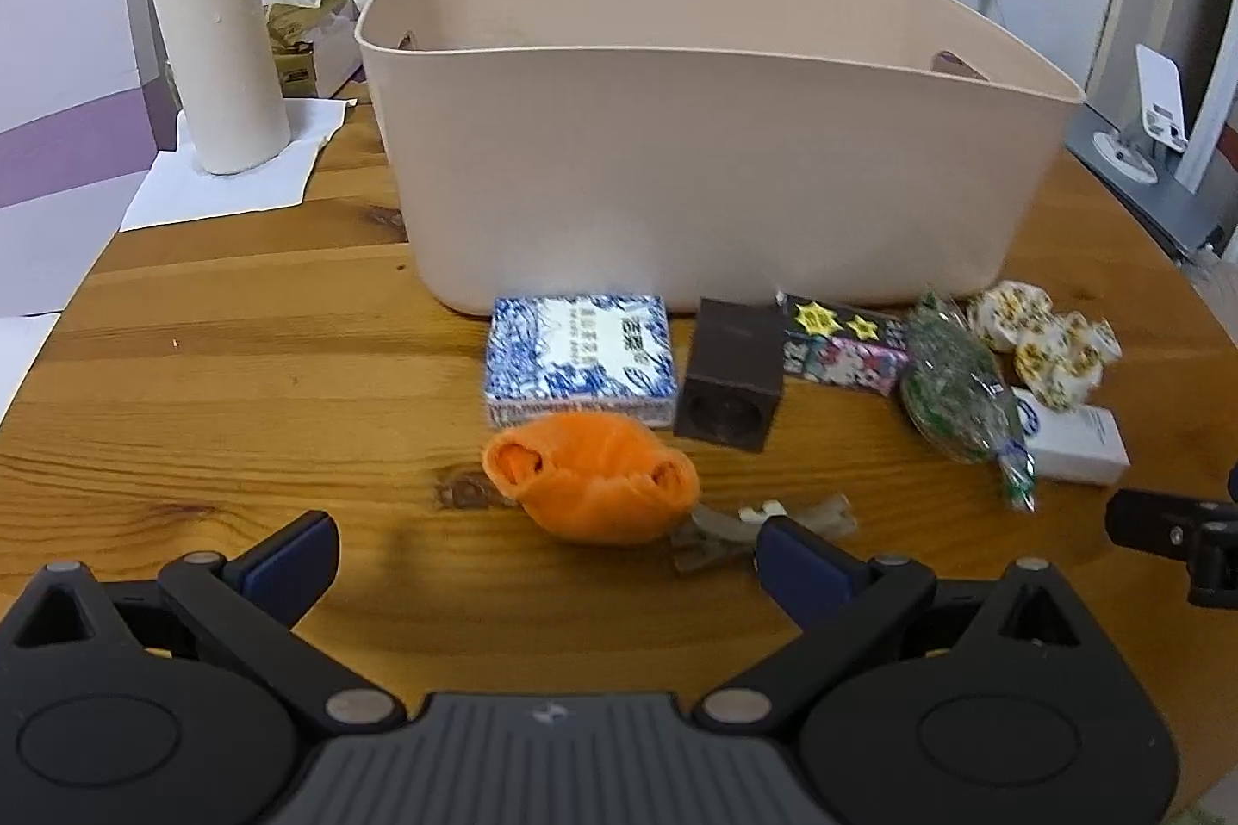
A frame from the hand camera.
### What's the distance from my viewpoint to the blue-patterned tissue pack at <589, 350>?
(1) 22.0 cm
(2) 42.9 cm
1

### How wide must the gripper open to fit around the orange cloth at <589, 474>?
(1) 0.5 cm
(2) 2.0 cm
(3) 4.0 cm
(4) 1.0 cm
3

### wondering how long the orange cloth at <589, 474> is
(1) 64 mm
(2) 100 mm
1

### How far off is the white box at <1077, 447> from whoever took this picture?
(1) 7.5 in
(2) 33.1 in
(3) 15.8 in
1

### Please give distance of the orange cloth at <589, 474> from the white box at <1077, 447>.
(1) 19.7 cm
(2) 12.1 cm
1

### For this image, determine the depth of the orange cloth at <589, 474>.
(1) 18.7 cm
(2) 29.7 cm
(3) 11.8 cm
1

